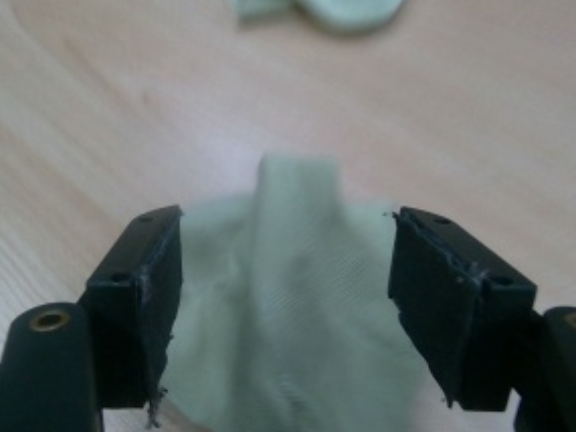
(1) depth from camera for point x=118, y=279
I need it in m. Just the number.
Solution: 0.069
(2) depth from camera for point x=411, y=295
I need it in m. Just the number.
Solution: 0.094
(3) depth from camera for point x=263, y=47
I need it in m. Just the number.
Solution: 0.194
(4) depth from camera for point x=152, y=249
I need it in m. Just the number.
Solution: 0.078
(5) depth from camera for point x=55, y=11
I need it in m. Just the number.
Solution: 0.195
(6) depth from camera for point x=188, y=204
I need it in m. Just the number.
Solution: 0.151
(7) Report the depth value at point x=480, y=374. I need it in m. Just the number.
Solution: 0.076
(8) If you stretched a string from point x=55, y=11 straight to point x=480, y=374, how long would it be (m)? Just the number.
Solution: 0.220
